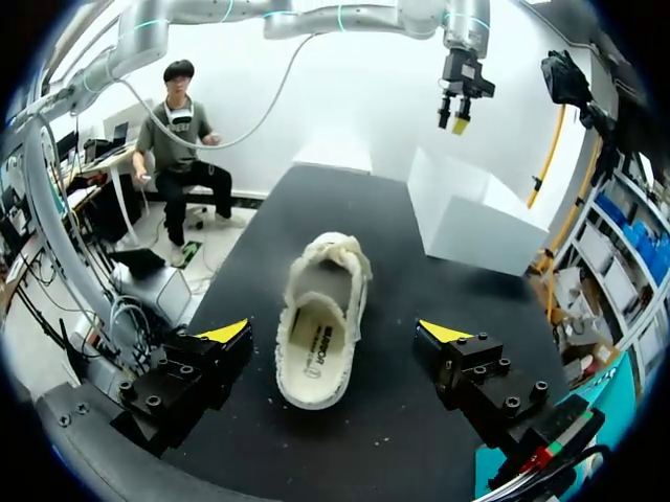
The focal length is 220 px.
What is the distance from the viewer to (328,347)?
0.760 feet

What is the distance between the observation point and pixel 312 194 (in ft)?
1.851

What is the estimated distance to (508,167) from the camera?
1.376 metres

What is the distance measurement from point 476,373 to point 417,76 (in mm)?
1685

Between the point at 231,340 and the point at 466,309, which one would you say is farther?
the point at 466,309

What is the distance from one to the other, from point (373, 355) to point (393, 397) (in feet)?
0.208

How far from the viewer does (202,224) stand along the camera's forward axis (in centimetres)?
155.8

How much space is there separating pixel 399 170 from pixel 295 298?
161.5 centimetres

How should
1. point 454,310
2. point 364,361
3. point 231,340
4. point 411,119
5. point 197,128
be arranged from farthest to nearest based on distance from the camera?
point 411,119 > point 197,128 > point 454,310 > point 364,361 > point 231,340

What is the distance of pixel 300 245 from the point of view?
0.400 metres

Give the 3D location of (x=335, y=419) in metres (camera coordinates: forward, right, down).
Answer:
(0.185, -0.001, 0.185)

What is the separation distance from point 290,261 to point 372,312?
0.512 ft

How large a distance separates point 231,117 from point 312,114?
62.7cm

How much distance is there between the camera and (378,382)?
226 millimetres

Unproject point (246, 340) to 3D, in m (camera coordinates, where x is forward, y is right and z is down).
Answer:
(0.103, -0.048, 0.049)

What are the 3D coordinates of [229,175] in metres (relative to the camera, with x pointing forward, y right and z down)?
(1.373, -0.751, -0.513)

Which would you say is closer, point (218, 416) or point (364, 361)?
point (218, 416)

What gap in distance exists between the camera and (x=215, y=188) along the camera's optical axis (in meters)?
1.353

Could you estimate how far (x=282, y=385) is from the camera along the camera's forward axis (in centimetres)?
18.5

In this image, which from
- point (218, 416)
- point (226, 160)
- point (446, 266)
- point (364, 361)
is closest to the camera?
point (218, 416)

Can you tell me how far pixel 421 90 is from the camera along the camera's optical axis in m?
1.165

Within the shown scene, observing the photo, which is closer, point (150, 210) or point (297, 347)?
point (297, 347)

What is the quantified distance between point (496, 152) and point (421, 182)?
4.791 ft
